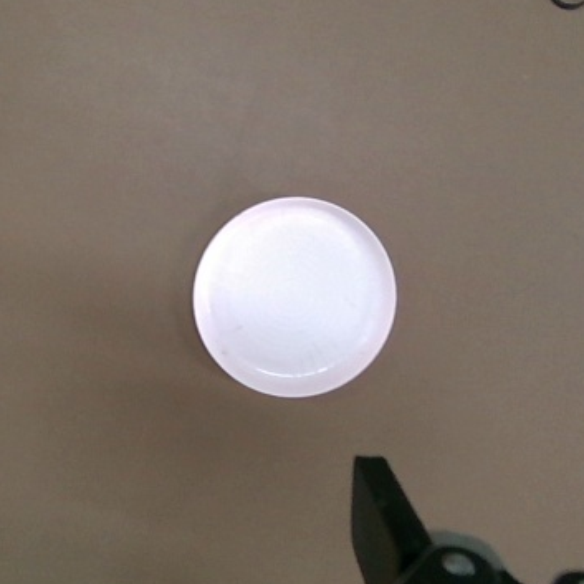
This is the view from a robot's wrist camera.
- For the plate at <295, 283>, what's the left/right correction for the gripper? In cm, please. Leave out the unit. Positive means right.
= +9.2
- Determine the axial distance between the fingertips and the plate at <295, 283>. In cm, please. Leave out the unit.
= 43.2
